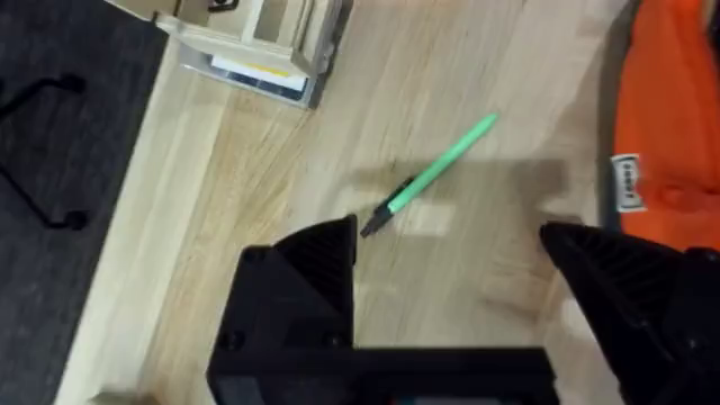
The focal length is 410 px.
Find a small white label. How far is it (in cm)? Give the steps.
Pixel: (626, 162)
Edges: (625, 154), (631, 211)
Size in the image = sqrt((631 - 625)^2 + (211 - 154)^2) = 57 px
Physical size ≈ 3.8 cm
Distance from the camera = focal length * physical size / size in the image = 410 * 3.8 / 57 = 27.3 cm
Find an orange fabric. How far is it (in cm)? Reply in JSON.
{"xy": [668, 101], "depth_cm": 23.4}
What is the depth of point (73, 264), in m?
1.505
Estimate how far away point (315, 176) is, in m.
0.370
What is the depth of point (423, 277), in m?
0.339
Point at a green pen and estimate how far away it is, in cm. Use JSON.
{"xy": [416, 183], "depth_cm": 33.8}
